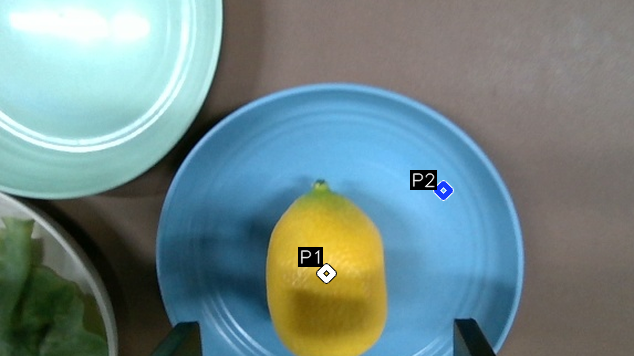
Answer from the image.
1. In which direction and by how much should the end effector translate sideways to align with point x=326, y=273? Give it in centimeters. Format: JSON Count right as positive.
{"right_cm": -0.2}
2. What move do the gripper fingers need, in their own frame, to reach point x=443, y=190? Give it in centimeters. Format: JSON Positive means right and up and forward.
{"right_cm": 5.9, "up_cm": 4.0, "forward_cm": 7.7}
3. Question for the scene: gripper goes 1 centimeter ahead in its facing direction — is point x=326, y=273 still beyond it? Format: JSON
{"result": true}
